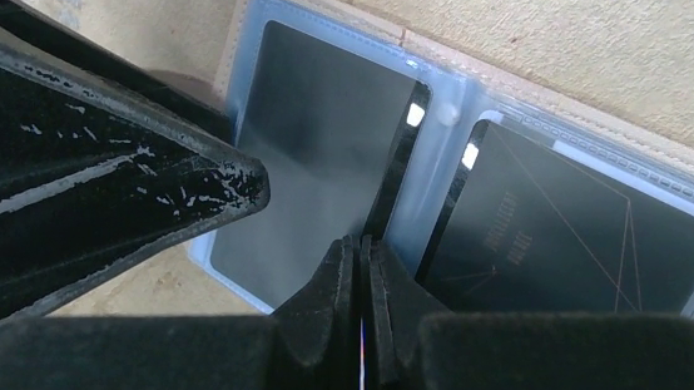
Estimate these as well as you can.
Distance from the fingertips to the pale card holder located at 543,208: 50mm.
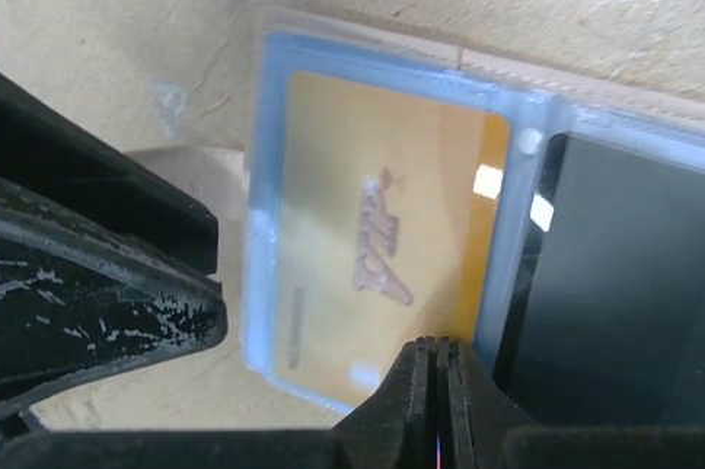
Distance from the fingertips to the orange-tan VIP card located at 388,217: 39mm.
